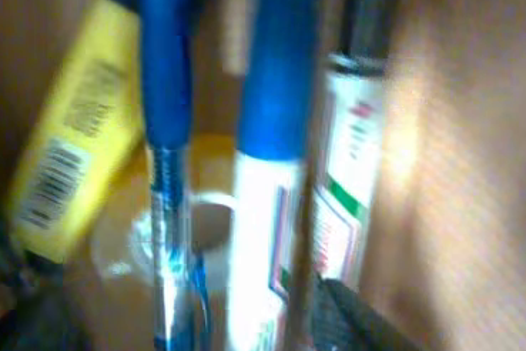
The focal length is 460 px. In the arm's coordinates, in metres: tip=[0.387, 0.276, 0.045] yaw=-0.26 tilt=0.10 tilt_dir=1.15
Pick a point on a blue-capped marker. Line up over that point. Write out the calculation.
Blue-capped marker: pixel (274, 161)
Where the gripper would land: (193, 219)
Offset right in the image ≈ 0.019 m
Offset up in the image ≈ 0.023 m
Image right, in the arm's axes = (cos(yaw), sin(yaw)) = (cos(-0.26), sin(-0.26)) = (0.966, -0.257)
Image up, in the arm's axes = (-sin(yaw), cos(yaw)) = (0.257, 0.966)
Move = offset right × image right + offset up × image up = 0.019 × (0.966, -0.257) + 0.023 × (0.257, 0.966) = (0.024, 0.017) m
New position = tip + move = (0.387, 0.276) + (0.024, 0.017) = (0.411, 0.293) m
Distance to move = √(0.024² + 0.017²) = 0.029 m
Already lined up (within 0.02 m)? 0.029 ≥ 0.02, so no
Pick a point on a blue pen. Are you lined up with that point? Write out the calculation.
Blue pen: pixel (158, 90)
Where the gripper would land: (193, 219)
Offset right in the image ≈ -0.007 m
Offset up in the image ≈ 0.039 m
Image right, in the arm's axes = (cos(yaw), sin(yaw)) = (cos(-0.26), sin(-0.26)) = (0.966, -0.257)
Image up, in the arm's axes = (-sin(yaw), cos(yaw)) = (0.257, 0.966)
Move = offset right × image right + offset up × image up = -0.007 × (0.966, -0.257) + 0.039 × (0.257, 0.966) = (0.003, 0.039) m
New position = tip + move = (0.387, 0.276) + (0.003, 0.039) = (0.390, 0.315) m
Distance to move = √(0.003² + 0.039²) = 0.039 m
Lined up (within 0.02 m)? 0.039 ≥ 0.02, so no
